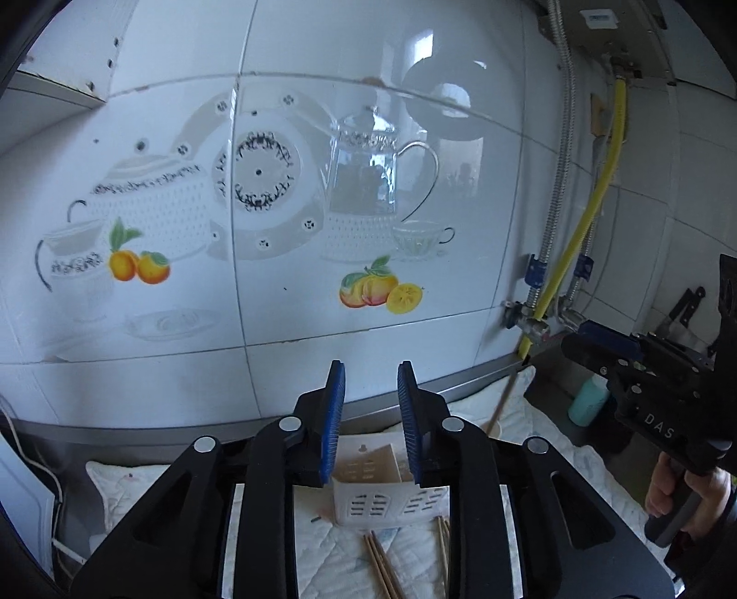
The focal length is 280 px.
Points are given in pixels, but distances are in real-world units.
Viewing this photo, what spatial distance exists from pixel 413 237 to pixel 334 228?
87 mm

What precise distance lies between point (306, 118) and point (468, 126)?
0.174 metres

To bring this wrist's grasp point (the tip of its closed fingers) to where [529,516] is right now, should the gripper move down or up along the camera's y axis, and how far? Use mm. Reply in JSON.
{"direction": "down", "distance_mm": 16}

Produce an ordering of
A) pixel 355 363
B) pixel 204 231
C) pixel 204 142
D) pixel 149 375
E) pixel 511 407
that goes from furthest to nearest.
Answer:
pixel 511 407
pixel 355 363
pixel 149 375
pixel 204 231
pixel 204 142

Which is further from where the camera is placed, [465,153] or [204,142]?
[465,153]

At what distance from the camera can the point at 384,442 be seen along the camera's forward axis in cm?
27.9

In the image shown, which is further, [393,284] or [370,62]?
[393,284]

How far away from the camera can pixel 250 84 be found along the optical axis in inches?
6.41

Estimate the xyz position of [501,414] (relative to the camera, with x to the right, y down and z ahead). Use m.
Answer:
(0.247, 0.220, 0.465)

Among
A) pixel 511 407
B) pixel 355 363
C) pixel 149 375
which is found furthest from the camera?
pixel 511 407

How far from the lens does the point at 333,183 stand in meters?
0.231

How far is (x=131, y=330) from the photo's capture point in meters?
0.199

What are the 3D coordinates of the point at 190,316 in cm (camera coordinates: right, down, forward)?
(-16.6, 1.7, 22.4)

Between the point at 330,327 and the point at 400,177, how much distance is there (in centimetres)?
16.5

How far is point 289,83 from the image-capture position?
6.89 inches

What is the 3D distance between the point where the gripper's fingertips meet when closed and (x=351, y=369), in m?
0.206

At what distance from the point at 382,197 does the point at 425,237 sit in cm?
6.8

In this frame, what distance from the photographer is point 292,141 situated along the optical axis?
0.201m

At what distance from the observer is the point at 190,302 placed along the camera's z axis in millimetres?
219

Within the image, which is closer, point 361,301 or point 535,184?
point 361,301

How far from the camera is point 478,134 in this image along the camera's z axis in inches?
10.36

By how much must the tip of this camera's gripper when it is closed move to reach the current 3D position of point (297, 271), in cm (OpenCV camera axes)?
(-6.7, -5.9, 12.1)

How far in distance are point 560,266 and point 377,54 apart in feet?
1.302

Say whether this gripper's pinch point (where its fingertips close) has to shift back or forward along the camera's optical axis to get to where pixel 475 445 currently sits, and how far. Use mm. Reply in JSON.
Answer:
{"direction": "back", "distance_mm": 65}

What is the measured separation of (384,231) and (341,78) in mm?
153

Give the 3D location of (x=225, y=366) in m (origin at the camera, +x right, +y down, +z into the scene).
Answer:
(-0.149, 0.071, 0.259)

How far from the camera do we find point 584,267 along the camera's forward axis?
0.390m
